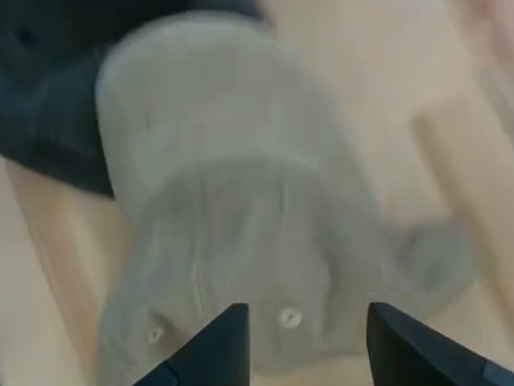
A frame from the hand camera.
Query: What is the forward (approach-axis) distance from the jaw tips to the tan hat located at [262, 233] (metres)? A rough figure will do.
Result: I'd say 0.09 m.
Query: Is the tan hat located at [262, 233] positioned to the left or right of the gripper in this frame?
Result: Left.
